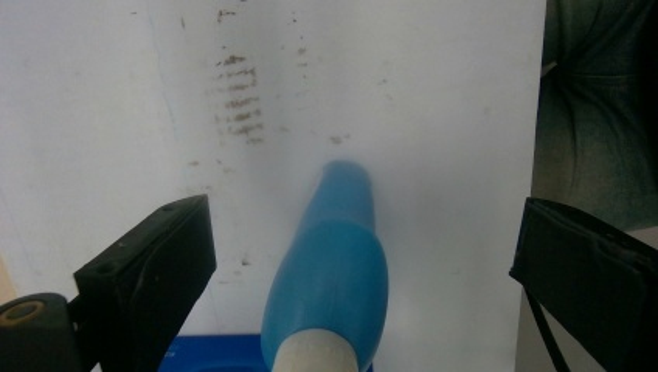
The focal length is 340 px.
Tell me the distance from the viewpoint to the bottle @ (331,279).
about 135 millimeters
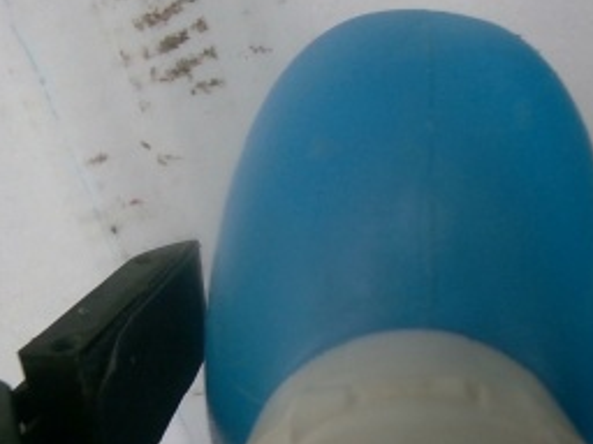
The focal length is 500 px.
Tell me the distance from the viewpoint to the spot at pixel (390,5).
about 198 millimeters
